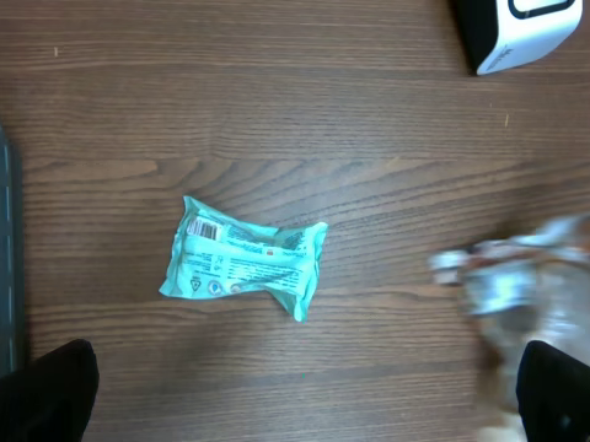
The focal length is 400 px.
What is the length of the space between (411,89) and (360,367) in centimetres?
27.3

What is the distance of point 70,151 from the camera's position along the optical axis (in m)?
0.344

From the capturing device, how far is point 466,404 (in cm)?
37.6

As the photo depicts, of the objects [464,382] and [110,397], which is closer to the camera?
[110,397]

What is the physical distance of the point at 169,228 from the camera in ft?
1.150

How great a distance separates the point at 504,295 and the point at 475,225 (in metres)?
0.072

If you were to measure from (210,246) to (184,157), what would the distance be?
8.7 cm

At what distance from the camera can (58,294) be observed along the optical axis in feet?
1.097

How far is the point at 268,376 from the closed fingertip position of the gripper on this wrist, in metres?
0.279

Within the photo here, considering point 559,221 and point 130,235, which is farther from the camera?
point 559,221

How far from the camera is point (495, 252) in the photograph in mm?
382

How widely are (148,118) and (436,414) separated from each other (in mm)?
381

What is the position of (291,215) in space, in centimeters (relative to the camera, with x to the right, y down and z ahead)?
(-0.3, -0.5, 36.7)

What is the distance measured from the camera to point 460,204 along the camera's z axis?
391mm

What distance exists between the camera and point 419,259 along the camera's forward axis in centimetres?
38.1

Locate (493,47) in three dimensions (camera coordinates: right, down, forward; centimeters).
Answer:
(18.0, -15.8, 35.6)

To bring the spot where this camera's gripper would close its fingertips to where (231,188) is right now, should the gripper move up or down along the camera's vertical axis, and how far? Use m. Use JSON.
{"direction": "up", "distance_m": 0.063}

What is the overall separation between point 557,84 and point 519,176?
4.47 inches

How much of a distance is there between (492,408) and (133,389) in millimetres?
333

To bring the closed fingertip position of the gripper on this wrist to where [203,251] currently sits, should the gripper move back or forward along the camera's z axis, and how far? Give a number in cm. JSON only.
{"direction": "forward", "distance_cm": 23.4}

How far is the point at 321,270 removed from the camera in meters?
0.366

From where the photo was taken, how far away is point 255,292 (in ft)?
1.168

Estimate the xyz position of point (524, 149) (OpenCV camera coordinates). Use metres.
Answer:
(0.237, -0.074, 0.406)

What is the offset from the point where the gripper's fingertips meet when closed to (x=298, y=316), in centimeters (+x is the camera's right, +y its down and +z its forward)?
(0.2, 4.5, 23.6)

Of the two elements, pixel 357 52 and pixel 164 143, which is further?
pixel 357 52
